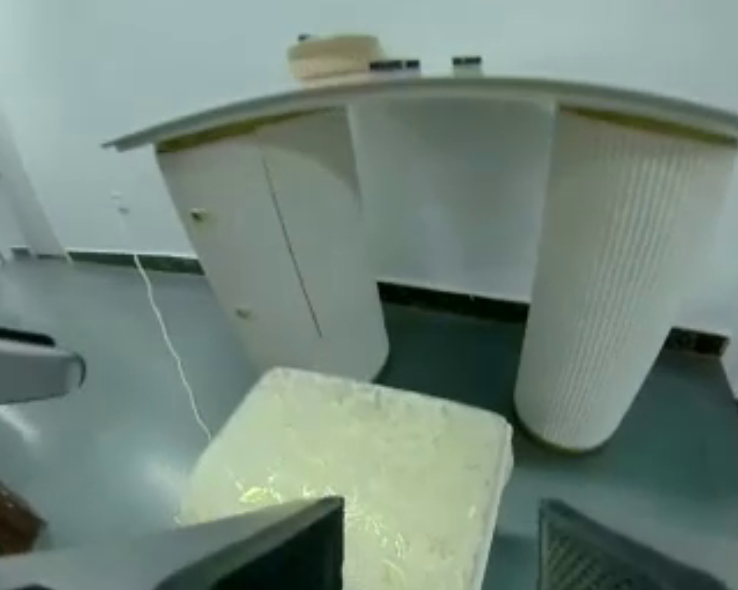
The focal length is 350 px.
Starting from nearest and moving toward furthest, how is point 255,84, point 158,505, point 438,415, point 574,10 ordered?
point 438,415, point 574,10, point 158,505, point 255,84

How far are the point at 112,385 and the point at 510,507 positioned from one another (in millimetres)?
1421

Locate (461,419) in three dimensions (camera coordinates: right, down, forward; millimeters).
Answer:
(104, 144, 376)

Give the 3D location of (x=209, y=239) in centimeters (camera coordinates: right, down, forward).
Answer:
(-30.1, -10.5, 64.9)

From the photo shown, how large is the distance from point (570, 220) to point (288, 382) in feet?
1.562

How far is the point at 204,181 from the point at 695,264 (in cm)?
80.2

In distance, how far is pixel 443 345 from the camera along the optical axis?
42.53 inches

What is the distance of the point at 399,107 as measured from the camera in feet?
2.848

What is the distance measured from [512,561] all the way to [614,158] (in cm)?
78.1

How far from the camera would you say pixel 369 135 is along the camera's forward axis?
94.9 centimetres

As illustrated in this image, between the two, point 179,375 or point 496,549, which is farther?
point 179,375

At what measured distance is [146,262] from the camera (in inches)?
73.01

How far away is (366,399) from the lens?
16.77 inches

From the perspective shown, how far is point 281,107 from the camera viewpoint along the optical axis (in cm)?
42.5

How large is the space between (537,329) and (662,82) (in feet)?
2.161

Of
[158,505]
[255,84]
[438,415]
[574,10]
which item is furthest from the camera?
[255,84]

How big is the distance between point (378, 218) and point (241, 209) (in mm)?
563

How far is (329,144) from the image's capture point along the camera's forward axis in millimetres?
640

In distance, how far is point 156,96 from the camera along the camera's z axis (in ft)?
3.941

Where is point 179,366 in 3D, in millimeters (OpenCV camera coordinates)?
(-693, 248, 1212)

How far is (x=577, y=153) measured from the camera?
1.339 feet

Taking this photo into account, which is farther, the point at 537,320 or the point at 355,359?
the point at 355,359
